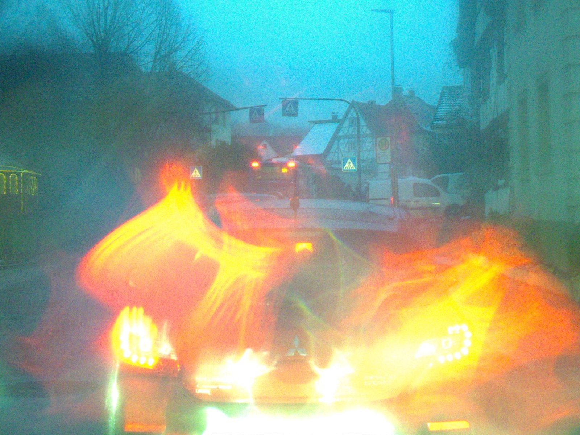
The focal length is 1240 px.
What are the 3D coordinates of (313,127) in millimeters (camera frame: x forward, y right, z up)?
(63158, 1216, 4536)

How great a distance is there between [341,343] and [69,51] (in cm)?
2927

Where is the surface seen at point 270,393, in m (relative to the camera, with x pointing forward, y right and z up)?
(4.90, -0.08, -0.69)

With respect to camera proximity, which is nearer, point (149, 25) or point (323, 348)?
point (323, 348)

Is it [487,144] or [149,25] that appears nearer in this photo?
[487,144]

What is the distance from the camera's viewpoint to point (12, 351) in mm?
12209

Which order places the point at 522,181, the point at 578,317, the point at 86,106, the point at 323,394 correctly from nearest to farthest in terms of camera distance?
the point at 323,394, the point at 578,317, the point at 522,181, the point at 86,106

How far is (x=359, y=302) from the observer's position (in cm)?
491

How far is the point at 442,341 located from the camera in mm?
4983

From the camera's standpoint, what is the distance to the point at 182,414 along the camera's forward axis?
16.1ft

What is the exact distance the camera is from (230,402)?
16.0 feet

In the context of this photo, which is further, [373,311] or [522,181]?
[522,181]

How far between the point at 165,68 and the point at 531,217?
86.9 ft

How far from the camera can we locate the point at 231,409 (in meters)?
4.88

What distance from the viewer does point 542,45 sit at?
2031cm

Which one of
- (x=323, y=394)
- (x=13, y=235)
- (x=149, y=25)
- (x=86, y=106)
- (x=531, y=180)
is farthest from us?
(x=149, y=25)

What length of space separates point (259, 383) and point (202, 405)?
0.78ft

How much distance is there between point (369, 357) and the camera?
490cm

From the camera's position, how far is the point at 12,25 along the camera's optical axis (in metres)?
30.9

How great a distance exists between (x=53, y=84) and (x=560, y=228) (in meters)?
22.3

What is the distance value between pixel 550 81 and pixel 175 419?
15361 millimetres

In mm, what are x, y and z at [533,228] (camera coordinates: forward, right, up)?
(19896, 3912, -179)

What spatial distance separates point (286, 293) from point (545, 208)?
16184 millimetres
